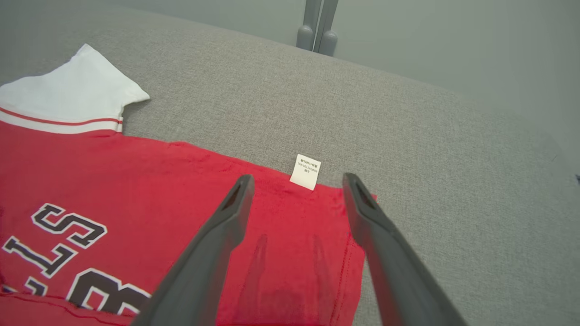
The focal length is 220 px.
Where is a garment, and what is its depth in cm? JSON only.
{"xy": [111, 196], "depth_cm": 20.1}
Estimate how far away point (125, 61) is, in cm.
28.1
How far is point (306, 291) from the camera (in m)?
0.182
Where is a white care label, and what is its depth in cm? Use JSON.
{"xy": [306, 168], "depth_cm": 22.3}
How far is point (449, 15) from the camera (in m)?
0.471
